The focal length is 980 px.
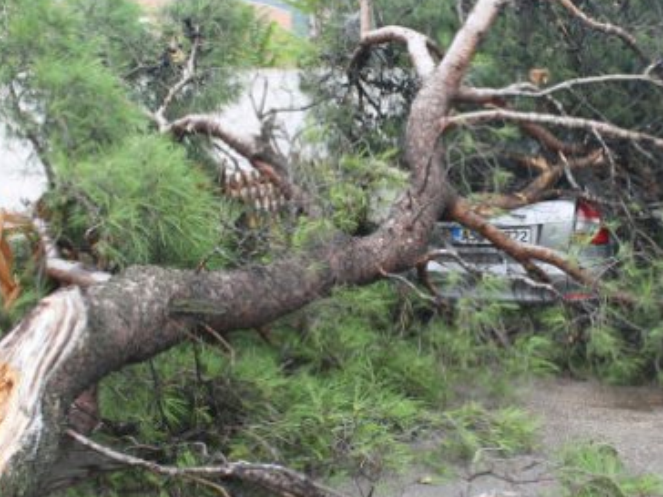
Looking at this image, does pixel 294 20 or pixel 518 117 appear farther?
pixel 294 20

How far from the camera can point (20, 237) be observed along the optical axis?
552cm

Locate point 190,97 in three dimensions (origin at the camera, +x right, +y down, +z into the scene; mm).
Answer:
(-1043, -1120, 7264)

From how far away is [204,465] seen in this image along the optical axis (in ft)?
12.0

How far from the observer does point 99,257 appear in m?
4.56

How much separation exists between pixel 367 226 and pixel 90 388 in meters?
2.09

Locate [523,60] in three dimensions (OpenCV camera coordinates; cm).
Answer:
(133, -130, 669)

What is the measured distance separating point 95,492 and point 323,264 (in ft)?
4.99

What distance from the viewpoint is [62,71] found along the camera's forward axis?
491cm

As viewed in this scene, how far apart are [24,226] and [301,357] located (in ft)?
5.81

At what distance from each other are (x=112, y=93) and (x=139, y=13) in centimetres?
233

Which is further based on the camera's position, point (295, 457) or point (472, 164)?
point (472, 164)

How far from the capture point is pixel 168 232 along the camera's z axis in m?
4.48

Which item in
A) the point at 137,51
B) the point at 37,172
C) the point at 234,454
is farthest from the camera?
the point at 137,51

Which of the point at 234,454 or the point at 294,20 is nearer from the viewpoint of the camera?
the point at 234,454

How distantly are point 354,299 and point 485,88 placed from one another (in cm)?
224

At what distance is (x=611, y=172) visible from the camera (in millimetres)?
5705

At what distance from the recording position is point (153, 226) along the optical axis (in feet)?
14.5

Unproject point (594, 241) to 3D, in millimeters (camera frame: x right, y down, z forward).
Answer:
(1535, -42, 5622)

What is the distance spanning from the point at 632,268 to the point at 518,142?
1.51 metres

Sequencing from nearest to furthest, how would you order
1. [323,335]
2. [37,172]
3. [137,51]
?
1. [323,335]
2. [37,172]
3. [137,51]

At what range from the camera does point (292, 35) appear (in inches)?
443

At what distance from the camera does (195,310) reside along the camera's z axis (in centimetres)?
390
